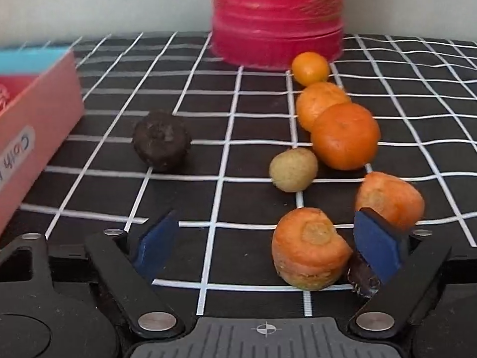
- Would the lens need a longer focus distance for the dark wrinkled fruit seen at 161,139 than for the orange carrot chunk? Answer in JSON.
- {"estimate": "yes"}
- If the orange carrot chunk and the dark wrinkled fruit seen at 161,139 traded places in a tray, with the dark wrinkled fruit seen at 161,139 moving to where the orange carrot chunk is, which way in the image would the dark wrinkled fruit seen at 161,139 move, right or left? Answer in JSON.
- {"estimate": "right"}
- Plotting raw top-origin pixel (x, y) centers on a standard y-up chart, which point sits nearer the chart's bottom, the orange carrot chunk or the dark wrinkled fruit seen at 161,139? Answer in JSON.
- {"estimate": "the dark wrinkled fruit"}
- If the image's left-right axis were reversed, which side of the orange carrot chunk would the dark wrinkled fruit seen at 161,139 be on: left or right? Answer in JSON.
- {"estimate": "right"}
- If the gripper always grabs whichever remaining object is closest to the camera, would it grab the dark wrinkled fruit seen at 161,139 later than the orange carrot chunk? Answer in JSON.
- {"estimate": "yes"}
